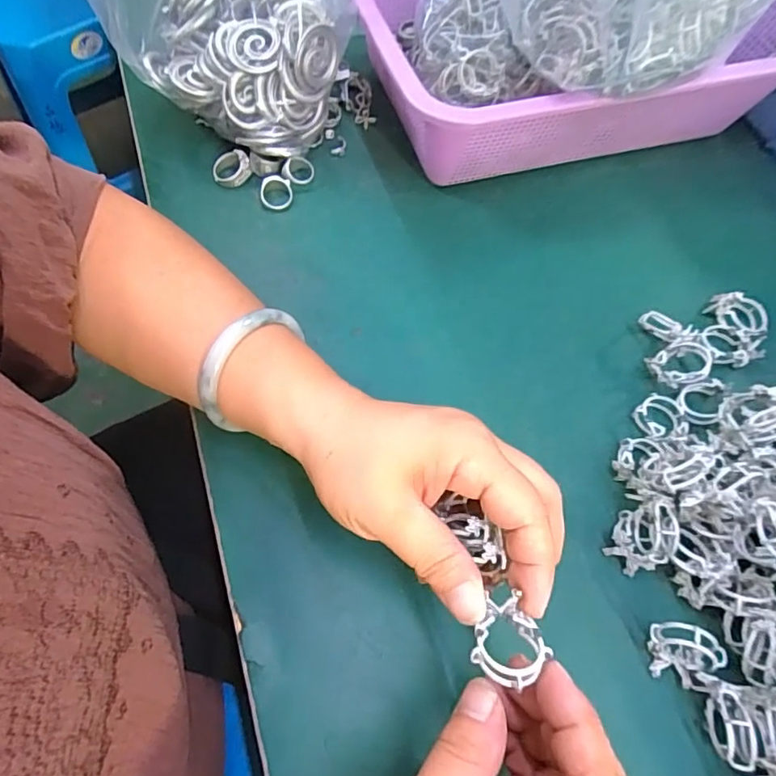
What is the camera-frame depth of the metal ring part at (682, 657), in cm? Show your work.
Edge pixels: (649, 657), (728, 657)
Actual size parallel to the image plane ≈ 3.6 cm
Size in pixels = 728 - 649 = 79 px
Focal length ≈ 510 px
Depth = focal length · actual size / size in pixels = 510 · 3.6 / 79 = 23.2 cm
